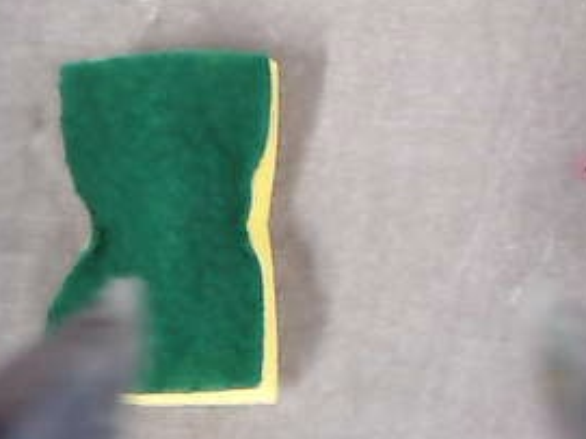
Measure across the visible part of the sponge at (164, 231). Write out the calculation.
Physical size ~ 10.2 cm
Opposite edges: (164, 52), (164, 403)
Size in pixels = 403 - 52 = 351 px
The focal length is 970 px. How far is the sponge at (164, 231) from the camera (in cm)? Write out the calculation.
Depth = focal length * physical size / size in pixels = 970 * 10.2 / 351 = 28.2 cm
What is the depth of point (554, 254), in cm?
29.2
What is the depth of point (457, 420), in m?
0.285
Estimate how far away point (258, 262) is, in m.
0.286
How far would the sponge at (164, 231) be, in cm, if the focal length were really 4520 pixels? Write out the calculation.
Depth = focal length * physical size / size in pixels = 4520 * 10.2 / 351 = 131.4 cm
